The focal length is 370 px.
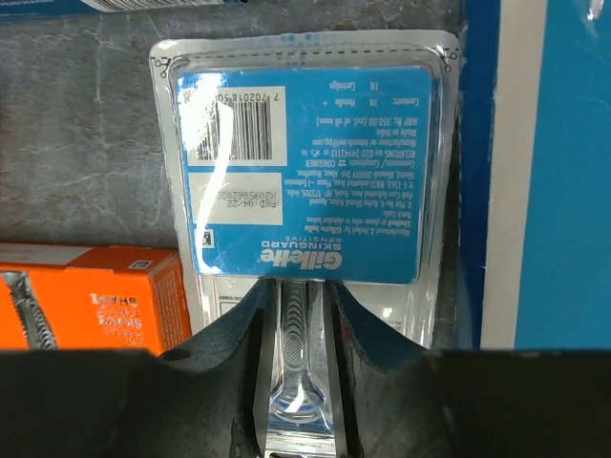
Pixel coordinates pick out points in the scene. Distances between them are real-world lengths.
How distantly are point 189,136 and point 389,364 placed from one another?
0.095 metres

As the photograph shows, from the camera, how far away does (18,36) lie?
0.138 metres

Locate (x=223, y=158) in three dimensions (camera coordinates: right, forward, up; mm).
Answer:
(-26, 123, 23)

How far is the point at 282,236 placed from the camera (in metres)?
0.128

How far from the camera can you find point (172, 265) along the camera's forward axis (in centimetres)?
15.0

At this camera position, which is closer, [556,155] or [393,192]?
[556,155]

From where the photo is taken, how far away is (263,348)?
0.365 feet

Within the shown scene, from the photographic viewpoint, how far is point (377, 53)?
121 millimetres

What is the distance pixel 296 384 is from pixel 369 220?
8.1 centimetres

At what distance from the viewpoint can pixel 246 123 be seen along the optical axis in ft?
0.387

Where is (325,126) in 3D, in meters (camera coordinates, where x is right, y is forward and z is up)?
(0.007, 0.115, 0.032)

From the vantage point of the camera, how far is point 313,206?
12.3 centimetres

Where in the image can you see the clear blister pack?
(305, 172)

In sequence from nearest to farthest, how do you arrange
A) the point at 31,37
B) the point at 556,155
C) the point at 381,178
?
1. the point at 556,155
2. the point at 381,178
3. the point at 31,37

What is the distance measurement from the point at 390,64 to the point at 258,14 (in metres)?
0.048

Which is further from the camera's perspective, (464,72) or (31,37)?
(31,37)

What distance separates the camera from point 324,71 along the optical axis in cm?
11.0

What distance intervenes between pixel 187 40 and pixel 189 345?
0.105m
